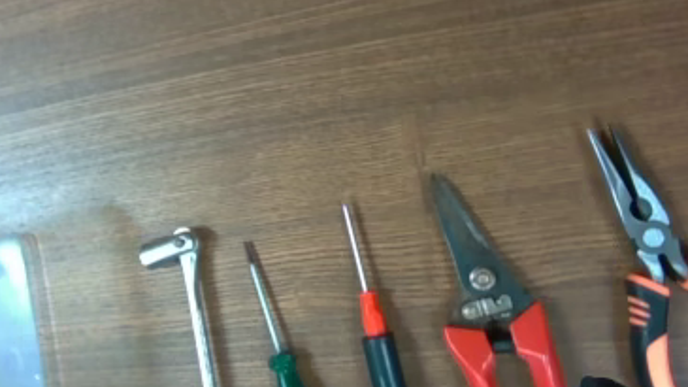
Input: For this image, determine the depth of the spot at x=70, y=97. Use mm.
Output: 374 millimetres
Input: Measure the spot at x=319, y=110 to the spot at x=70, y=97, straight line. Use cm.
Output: 16.3 centimetres
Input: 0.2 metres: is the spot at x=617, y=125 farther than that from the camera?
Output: Yes
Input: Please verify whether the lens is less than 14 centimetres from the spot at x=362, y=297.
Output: No
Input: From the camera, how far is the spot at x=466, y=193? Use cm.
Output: 33.6 centimetres
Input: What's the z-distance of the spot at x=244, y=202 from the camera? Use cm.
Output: 35.3 centimetres
